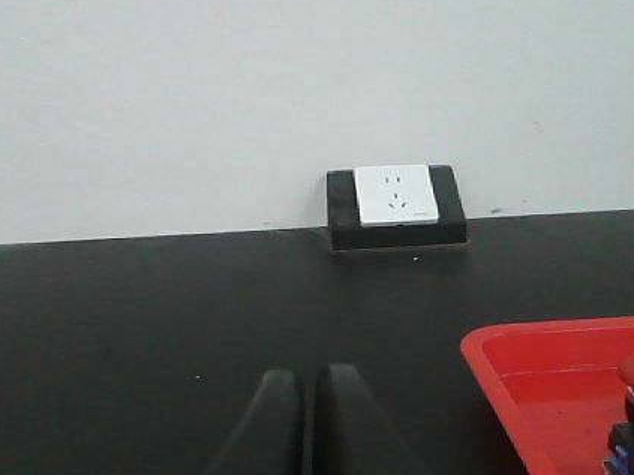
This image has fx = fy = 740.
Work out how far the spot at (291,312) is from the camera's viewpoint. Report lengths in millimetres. 650 mm
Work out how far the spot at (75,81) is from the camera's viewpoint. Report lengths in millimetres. 821 mm
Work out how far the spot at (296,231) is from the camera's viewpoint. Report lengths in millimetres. 869 mm
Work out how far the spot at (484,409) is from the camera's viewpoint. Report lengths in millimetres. 480 mm
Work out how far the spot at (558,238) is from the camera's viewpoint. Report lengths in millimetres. 804 mm
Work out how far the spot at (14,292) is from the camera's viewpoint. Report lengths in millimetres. 726 mm
